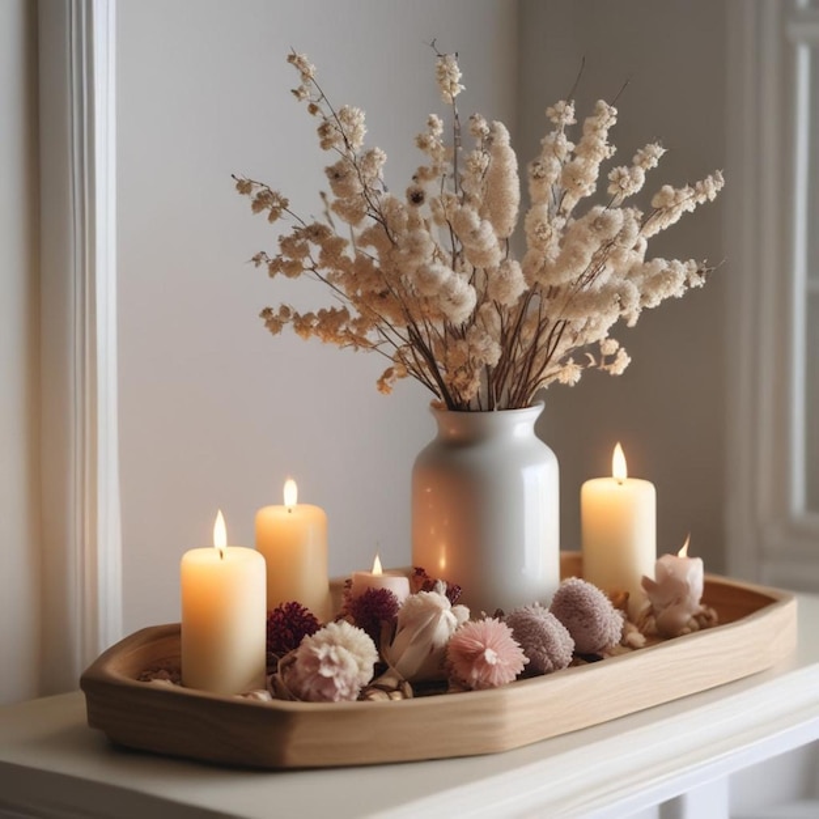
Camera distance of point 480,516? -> 1.9 metres
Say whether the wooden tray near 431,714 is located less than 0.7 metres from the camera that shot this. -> no
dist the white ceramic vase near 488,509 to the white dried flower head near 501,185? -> 0.3 metres
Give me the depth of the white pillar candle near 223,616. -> 1.7 metres
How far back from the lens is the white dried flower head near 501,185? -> 1.8 metres
